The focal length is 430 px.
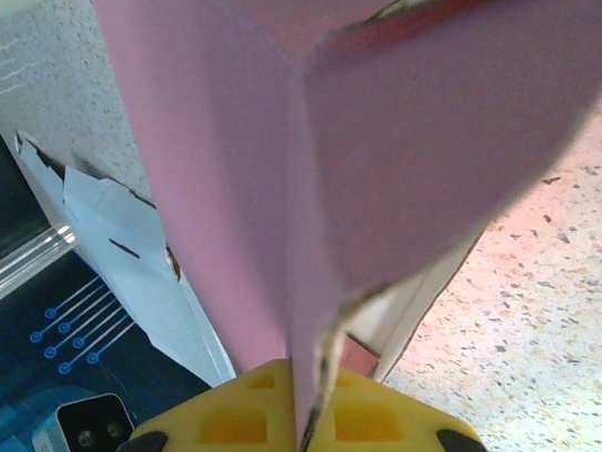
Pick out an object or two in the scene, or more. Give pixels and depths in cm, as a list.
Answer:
- white flattened cardboard (122,241): 35.3 cm

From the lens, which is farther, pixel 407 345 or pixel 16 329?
pixel 16 329

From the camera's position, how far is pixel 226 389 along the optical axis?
76 mm

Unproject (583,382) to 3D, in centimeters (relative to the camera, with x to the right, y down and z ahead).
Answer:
(9.4, 5.2, 14.4)

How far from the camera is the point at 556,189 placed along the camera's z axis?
10.8 centimetres

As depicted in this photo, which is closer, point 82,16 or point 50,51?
point 82,16

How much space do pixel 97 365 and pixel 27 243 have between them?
0.25 metres

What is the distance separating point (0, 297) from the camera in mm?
715

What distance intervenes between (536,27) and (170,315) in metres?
0.39

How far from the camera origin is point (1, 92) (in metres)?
0.41

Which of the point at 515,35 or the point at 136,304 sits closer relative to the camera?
the point at 515,35

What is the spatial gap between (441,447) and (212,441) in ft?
0.11

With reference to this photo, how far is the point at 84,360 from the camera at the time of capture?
2.294ft

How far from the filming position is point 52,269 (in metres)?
0.76

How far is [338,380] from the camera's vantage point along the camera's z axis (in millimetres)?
79

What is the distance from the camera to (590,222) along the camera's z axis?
10.8cm

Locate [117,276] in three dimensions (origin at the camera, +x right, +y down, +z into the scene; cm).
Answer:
(-18.5, 5.1, 43.3)

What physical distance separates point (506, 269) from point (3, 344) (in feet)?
2.61
